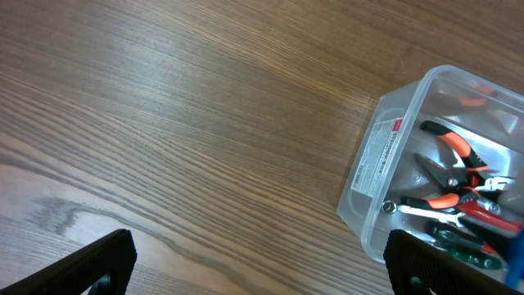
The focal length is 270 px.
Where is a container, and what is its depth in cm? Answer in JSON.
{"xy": [452, 98], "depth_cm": 33.3}
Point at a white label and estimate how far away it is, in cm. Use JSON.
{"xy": [385, 130], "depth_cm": 26.3}
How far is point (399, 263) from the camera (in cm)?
8.7
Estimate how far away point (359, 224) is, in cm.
25.7
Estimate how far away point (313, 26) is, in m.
0.316
